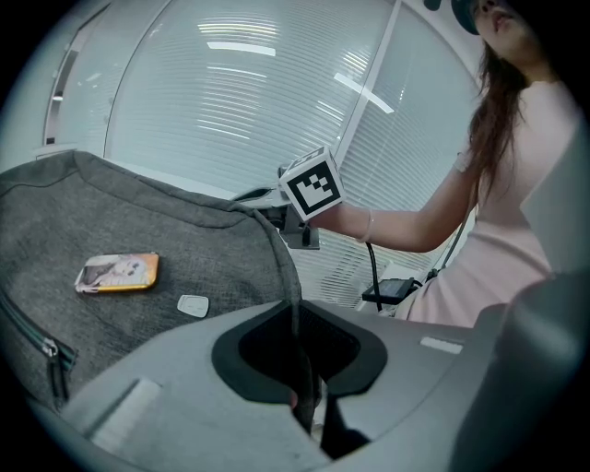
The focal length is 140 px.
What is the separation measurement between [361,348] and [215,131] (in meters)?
0.614

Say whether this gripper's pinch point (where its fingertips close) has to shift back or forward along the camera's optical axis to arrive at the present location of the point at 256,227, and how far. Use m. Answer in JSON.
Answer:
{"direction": "forward", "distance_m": 0.064}

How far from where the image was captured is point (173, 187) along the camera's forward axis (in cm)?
16.5

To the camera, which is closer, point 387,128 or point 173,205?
point 173,205

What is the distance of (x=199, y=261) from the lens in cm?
11.4

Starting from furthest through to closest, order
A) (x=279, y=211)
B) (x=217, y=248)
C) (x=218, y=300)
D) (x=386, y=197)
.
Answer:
(x=386, y=197) → (x=279, y=211) → (x=217, y=248) → (x=218, y=300)

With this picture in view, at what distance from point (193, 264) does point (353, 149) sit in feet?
1.925

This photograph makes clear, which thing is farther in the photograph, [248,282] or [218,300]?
[248,282]

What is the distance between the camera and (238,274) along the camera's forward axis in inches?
4.76

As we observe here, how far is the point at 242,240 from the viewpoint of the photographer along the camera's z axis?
159 millimetres

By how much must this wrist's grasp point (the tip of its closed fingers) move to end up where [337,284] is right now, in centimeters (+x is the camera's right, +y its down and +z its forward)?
(22.8, 23.0, 61.6)

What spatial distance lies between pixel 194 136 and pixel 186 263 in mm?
537

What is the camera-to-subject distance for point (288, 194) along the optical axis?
0.524 feet

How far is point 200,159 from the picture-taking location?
0.418 metres

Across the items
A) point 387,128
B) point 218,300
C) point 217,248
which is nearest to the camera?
point 218,300

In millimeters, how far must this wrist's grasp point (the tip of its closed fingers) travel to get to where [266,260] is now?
56

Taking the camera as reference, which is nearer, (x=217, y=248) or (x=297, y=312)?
(x=297, y=312)

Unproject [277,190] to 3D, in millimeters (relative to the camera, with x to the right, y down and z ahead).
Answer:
(-27, -67, 211)

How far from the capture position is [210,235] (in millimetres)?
149

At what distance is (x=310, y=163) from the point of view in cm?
14.2

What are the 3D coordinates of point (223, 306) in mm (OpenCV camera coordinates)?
(-55, 56, 92)

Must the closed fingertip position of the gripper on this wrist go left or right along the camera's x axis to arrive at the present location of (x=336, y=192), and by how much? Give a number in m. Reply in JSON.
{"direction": "right", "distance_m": 0.043}

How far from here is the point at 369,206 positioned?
1.875ft

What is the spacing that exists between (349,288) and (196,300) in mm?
822

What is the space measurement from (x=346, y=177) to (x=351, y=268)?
1.512ft

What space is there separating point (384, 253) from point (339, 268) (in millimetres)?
297

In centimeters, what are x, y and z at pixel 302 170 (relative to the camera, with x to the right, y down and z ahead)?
(0.8, -7.0, 14.5)
